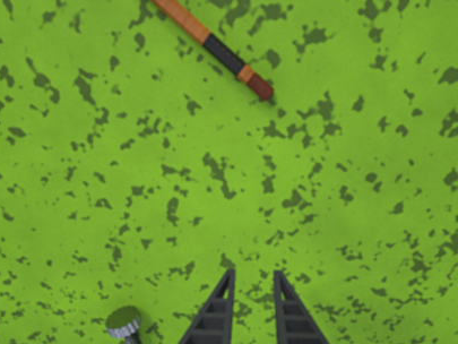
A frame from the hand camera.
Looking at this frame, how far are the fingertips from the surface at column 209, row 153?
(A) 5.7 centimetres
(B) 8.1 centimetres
B
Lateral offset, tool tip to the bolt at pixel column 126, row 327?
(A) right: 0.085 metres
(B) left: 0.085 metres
B
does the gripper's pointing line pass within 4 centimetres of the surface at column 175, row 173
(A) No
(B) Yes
A
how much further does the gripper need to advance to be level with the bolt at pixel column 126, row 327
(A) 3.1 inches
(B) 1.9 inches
B
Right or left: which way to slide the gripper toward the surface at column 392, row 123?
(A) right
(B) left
A
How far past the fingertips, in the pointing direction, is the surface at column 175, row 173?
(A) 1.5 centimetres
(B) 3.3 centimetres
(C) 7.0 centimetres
C
